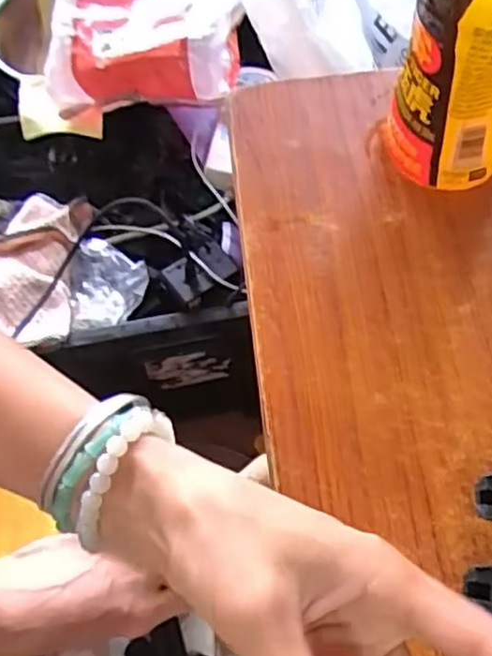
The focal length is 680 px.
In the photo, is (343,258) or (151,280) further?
(151,280)

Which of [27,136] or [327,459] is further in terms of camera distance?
[27,136]

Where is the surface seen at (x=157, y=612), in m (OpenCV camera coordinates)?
(-0.063, 0.205, 0.497)

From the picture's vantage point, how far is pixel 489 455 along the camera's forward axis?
1.047 ft

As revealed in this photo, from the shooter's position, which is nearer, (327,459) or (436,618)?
(436,618)

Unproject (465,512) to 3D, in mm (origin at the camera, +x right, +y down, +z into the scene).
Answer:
(101, 84, 308)

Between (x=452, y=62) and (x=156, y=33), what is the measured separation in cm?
51.4

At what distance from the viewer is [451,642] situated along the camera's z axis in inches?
7.95

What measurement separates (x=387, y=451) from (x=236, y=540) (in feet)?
0.427

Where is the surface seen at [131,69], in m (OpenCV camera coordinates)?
(-0.120, -0.274, 0.727)

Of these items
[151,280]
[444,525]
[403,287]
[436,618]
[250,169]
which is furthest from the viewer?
[151,280]

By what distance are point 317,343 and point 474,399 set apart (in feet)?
0.272

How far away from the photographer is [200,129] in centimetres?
83.5

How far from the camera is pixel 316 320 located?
356 mm

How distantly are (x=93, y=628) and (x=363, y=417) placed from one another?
270mm

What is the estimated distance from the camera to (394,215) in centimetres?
38.4

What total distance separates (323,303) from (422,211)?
8.3cm

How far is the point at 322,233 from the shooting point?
383mm

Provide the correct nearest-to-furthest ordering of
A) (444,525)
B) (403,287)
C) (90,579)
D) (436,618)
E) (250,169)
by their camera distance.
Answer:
(436,618), (444,525), (403,287), (250,169), (90,579)

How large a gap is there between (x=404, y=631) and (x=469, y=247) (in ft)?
0.743

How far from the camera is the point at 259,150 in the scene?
0.418m

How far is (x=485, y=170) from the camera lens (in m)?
0.374

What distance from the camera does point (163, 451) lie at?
0.255 m
